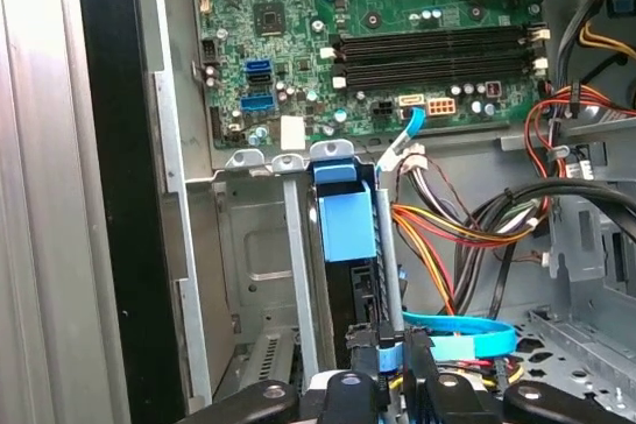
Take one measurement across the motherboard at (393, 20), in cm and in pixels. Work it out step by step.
Actual size ≈ 24.3 cm
Endpoints: (199, 20), (541, 20)
Size in pixels = 541 - 199 = 342 px
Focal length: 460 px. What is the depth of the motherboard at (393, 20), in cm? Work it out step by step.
Depth = focal length * actual size / size in pixels = 460 * 24.3 / 342 = 32.7 cm
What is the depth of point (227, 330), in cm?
30.6
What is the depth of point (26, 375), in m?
0.319
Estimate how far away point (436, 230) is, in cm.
26.7
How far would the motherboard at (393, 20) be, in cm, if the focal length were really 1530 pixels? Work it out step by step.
Depth = focal length * actual size / size in pixels = 1530 * 24.3 / 342 = 108.7 cm
